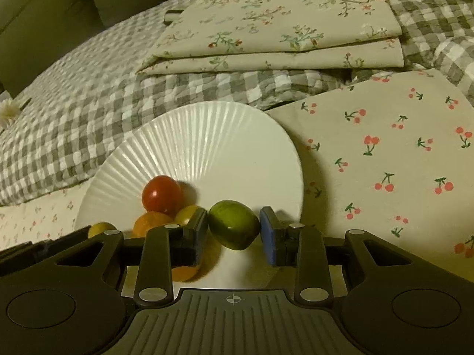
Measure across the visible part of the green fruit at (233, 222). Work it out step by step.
Actual size ≈ 2.3 cm
Endpoints: (219, 241), (246, 206)
Size in pixels = √((246 − 219)² + (241 − 206)²) = 44 px
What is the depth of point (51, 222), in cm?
30.4
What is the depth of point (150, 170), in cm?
26.0
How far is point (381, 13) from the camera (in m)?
0.219
